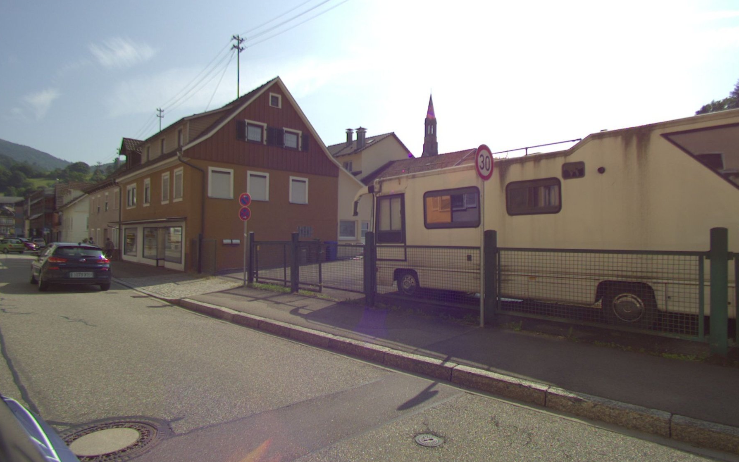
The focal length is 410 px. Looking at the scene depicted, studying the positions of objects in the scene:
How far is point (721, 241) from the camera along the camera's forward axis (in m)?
5.67

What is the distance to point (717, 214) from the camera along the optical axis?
5690 mm

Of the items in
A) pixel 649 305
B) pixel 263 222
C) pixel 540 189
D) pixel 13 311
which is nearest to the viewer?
pixel 649 305

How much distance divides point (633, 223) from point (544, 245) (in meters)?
1.43

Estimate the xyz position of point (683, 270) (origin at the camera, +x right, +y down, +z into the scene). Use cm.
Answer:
(451, 55, 595)

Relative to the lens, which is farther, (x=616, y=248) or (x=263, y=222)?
(x=263, y=222)

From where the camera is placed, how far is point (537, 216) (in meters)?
7.44

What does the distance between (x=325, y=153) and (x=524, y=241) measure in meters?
17.3

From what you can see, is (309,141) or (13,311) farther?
(309,141)

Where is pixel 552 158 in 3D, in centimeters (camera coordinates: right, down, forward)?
(320, -123, 722)

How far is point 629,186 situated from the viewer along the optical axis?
21.1 ft

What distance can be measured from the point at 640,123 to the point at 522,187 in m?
2.08

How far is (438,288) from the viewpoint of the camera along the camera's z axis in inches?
359

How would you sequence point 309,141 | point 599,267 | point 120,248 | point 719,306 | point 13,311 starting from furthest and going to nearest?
1. point 120,248
2. point 309,141
3. point 13,311
4. point 599,267
5. point 719,306

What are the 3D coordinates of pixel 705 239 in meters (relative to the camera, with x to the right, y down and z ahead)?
(4.71, 0.11, 5.80)

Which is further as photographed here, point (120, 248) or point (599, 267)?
point (120, 248)

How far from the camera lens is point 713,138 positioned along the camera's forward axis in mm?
5768

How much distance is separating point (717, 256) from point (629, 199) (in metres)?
1.33

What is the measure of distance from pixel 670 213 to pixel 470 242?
3365 mm

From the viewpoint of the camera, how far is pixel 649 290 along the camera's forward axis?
6378mm

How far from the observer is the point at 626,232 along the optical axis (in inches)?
255

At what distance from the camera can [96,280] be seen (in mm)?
11919

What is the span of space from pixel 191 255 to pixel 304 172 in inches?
290
